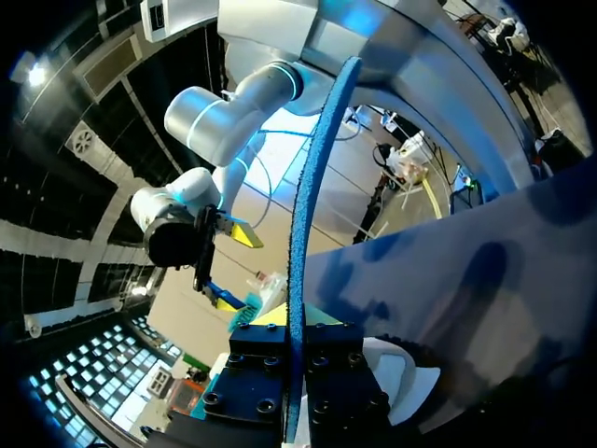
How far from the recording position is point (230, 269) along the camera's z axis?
7.014 ft

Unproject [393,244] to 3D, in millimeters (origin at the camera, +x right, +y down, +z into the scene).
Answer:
(208, 33, 389)

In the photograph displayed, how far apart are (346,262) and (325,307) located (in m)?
0.143

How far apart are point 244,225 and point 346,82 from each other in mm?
195

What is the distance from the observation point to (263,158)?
1818 mm

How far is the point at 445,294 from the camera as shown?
0.196 m

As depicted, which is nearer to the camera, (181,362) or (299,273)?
(299,273)

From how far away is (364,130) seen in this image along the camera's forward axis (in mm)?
2420

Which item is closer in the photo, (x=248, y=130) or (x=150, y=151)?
(x=248, y=130)

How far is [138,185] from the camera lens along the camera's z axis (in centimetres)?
356.5

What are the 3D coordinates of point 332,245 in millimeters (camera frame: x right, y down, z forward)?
(415, 188, 2264)

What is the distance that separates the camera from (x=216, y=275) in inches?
83.42

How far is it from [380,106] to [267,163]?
4.914ft

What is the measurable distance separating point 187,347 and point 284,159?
2.630m

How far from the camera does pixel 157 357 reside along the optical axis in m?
4.068

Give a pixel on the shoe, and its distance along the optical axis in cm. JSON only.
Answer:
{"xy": [403, 376], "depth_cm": 12.5}

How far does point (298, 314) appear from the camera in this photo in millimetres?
74

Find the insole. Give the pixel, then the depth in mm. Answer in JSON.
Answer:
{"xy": [298, 253], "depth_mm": 75}

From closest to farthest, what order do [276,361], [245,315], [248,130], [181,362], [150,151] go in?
1. [276,361]
2. [248,130]
3. [245,315]
4. [150,151]
5. [181,362]
